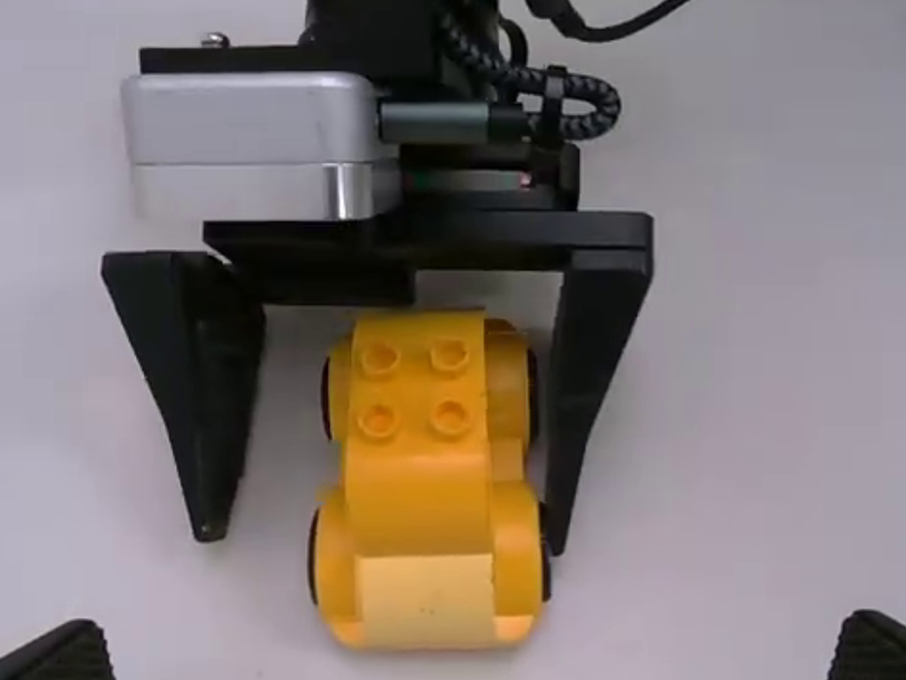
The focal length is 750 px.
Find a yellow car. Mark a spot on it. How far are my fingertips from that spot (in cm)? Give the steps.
Where the fingertips would meet: at (473, 657), depth: about 9.5 cm
Yellow car: at (421, 494), depth: about 17.1 cm
Forward = object depth - fingertip depth = 17.1 - 9.5 = 7.6 cm
Right of the fingertips: about -1.1 cm
Down from the fingertips: about -1.0 cm
Total distance = sqrt(forward^2 + right^2 + down^2) = sqrt(7.6^2 + (-1.1)^2 + (-1.0)^2) = 7.7 cm
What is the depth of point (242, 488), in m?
0.23
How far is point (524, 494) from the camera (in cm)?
18.5
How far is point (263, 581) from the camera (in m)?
0.21
